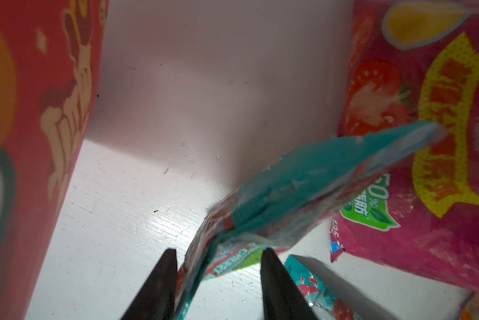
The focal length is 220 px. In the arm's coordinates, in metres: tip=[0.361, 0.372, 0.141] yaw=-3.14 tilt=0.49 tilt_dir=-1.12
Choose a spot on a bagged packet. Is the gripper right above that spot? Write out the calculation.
Bagged packet: pixel (442, 62)
Where the gripper would land: (216, 259)
Offset right in the picture ≈ 0.108 m
Offset up in the picture ≈ 0.084 m
Picture right, in the arm's axes = (cos(yaw), sin(yaw)) = (cos(-3.14), sin(-3.14)) = (-1.000, -0.002)
Picture up, in the arm's axes = (-sin(yaw), cos(yaw)) = (0.002, -1.000)
Move = offset right × picture right + offset up × picture up = 0.108 × (-1.000, -0.002) + 0.084 × (0.002, -1.000) = (-0.108, -0.084) m
Goal = tip + move = (0.361, 0.372) + (-0.108, -0.084) = (0.253, 0.288) m
Distance to move = √((-0.108)² + (-0.084)²) = 0.137 m
Lined up (within 0.02 m)? 0.137 ≥ 0.02, so no
